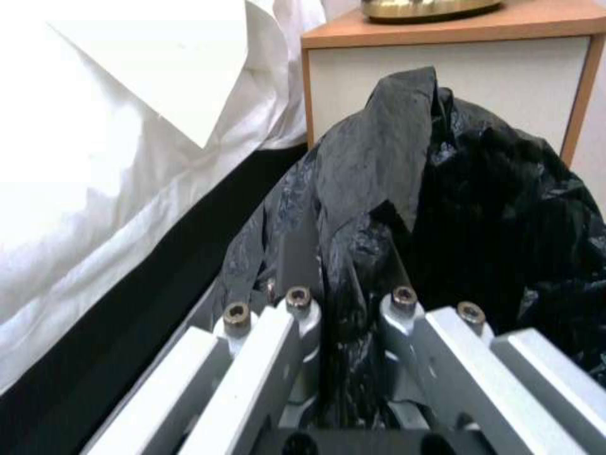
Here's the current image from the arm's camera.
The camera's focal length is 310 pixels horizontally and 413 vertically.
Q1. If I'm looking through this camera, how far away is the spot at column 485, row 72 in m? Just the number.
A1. 0.395

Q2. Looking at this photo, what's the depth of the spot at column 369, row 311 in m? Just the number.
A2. 0.099

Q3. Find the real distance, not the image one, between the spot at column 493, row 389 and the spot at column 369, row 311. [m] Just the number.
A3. 0.040

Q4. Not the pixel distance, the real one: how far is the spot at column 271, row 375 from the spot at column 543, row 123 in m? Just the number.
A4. 0.470

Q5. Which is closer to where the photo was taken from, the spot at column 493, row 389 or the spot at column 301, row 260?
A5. spot at column 493, row 389

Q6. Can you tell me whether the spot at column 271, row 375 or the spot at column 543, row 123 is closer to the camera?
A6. spot at column 271, row 375

